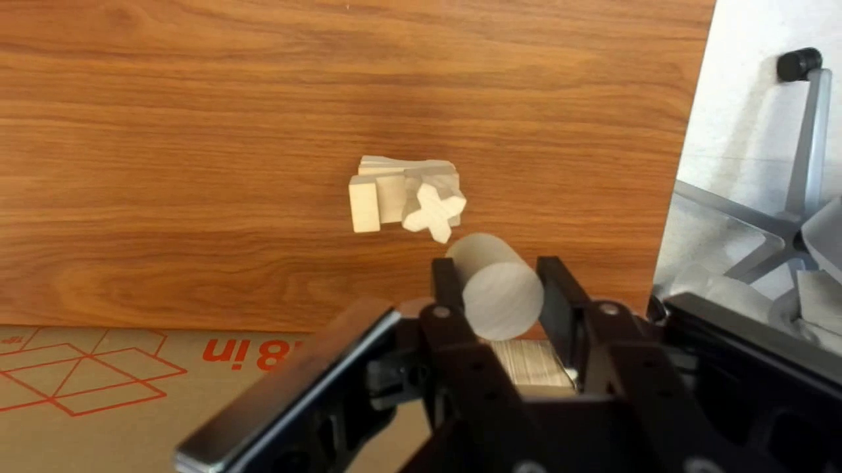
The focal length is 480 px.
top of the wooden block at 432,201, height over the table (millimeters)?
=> It reaches 119 mm.
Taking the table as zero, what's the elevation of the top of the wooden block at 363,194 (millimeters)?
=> Its top is 75 mm up.
